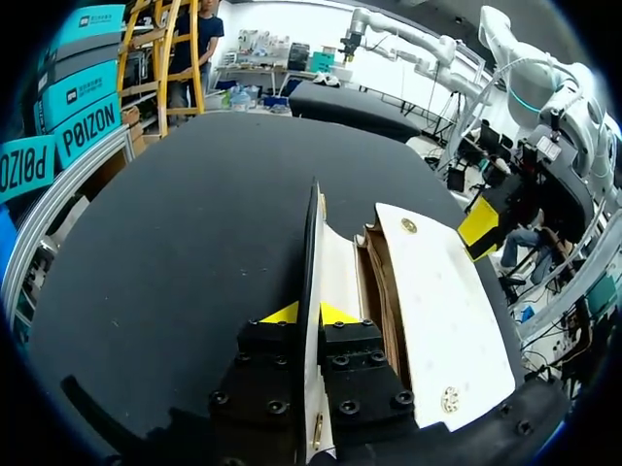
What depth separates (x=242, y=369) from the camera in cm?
6.2

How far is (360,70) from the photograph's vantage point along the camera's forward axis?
3374 millimetres

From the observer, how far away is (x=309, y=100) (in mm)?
859

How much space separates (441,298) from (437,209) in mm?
270

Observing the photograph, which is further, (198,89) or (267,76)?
(267,76)

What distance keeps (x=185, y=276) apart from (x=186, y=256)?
0.078 ft

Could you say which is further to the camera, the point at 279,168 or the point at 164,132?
the point at 164,132

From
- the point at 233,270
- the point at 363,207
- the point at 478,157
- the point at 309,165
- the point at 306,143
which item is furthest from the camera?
the point at 478,157

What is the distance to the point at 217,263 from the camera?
0.615ft

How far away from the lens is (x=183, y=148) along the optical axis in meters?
0.343

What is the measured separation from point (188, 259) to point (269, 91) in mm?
4856

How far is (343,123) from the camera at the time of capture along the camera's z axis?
915mm

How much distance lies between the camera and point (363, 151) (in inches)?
17.76

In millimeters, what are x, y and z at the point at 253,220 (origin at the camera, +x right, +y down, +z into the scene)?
(-68, -12, 236)

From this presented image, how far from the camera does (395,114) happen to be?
105.9cm

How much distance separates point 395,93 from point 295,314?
16.830 feet

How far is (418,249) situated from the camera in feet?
0.543

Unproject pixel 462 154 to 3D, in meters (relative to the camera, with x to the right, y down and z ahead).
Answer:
(1.746, -0.883, 1.779)

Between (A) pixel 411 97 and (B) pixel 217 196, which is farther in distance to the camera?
(A) pixel 411 97

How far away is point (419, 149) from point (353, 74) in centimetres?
221.7

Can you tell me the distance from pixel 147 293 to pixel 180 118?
2173 mm

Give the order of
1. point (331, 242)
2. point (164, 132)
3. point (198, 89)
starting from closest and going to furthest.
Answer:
point (331, 242)
point (164, 132)
point (198, 89)

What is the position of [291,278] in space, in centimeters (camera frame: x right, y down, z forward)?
(-1.9, 4.5, 19.3)
